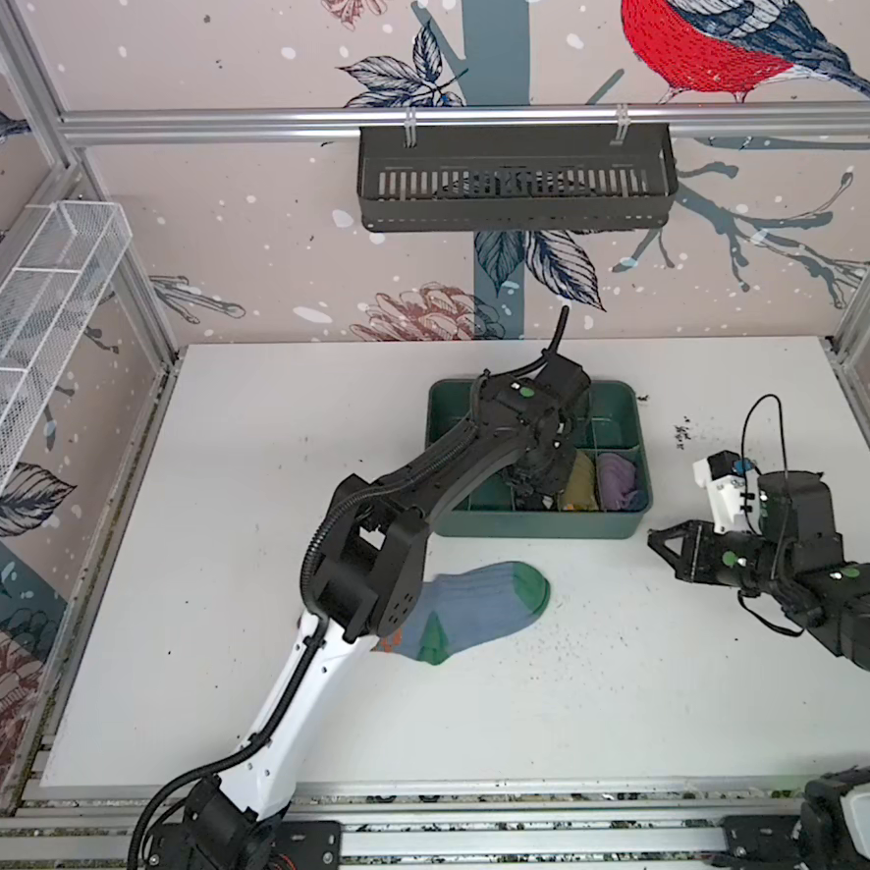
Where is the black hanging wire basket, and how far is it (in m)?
(440, 185), 1.073 m
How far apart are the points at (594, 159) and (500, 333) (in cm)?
36.8
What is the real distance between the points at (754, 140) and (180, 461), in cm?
96.0
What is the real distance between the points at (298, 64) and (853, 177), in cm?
79.2
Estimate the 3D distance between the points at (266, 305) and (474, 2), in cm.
58.1
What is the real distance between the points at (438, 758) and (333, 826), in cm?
13.0
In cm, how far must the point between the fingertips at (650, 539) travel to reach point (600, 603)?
13.1
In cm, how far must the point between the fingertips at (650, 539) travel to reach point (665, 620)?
13.4
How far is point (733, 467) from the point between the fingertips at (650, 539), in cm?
13.8
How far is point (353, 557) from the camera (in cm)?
64.4
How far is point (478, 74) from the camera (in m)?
0.94
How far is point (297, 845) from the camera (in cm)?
74.7
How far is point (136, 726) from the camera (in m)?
0.83
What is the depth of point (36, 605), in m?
0.91
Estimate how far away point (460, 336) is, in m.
1.25
